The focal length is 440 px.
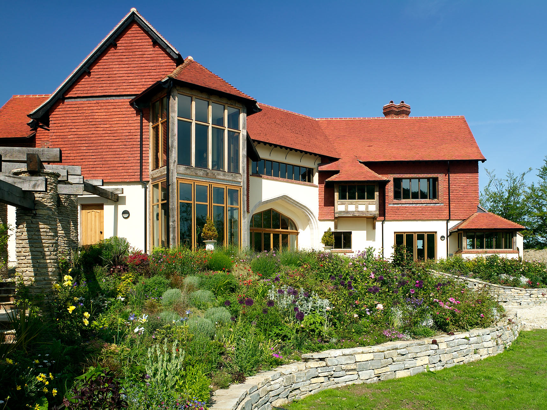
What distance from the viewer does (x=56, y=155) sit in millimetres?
8153

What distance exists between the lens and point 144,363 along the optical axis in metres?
5.79

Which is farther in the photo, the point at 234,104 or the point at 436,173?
the point at 436,173

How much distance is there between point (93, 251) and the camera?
12.5 meters

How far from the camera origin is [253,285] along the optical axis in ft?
33.4

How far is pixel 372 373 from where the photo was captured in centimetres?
827

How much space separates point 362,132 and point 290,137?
5543mm

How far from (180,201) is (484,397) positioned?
1000 centimetres

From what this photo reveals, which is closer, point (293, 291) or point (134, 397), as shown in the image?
point (134, 397)

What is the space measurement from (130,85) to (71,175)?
706 cm

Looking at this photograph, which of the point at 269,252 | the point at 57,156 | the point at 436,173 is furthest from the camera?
the point at 436,173

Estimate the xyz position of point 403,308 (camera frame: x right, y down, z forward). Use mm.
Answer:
(2967, 2354, 10007)

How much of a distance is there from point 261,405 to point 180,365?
1.56m

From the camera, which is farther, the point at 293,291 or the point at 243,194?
the point at 243,194

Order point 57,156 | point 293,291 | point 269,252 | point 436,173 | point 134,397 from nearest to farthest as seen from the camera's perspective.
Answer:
point 134,397
point 57,156
point 293,291
point 269,252
point 436,173

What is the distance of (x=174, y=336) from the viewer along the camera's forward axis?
6960 millimetres

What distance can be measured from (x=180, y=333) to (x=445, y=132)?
2160cm

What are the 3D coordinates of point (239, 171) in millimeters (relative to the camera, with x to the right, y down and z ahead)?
(-1196, -1201, 15860)

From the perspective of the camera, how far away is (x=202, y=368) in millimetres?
6155

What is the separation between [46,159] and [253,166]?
1186 cm

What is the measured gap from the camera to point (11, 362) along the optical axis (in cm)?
505

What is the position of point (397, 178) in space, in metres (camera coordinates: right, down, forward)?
(6.52, -1.38, 23.06)

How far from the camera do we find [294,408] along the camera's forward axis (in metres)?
6.93
